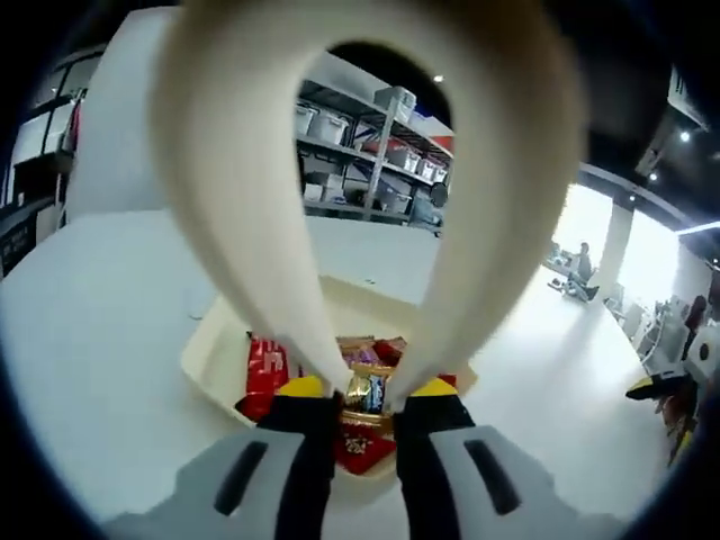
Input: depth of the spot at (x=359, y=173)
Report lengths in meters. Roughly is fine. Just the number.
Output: 2.8
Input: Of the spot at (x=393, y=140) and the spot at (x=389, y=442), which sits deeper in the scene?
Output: spot at (x=393, y=140)
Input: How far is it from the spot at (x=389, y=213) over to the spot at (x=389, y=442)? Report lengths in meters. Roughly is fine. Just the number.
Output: 2.6
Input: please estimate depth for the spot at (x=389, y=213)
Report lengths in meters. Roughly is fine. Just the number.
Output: 2.6
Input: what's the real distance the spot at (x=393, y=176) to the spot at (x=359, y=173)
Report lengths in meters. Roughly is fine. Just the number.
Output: 0.6
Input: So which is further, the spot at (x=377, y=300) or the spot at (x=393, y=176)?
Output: spot at (x=393, y=176)
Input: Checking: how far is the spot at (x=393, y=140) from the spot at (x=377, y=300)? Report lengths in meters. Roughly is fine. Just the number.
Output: 3.2
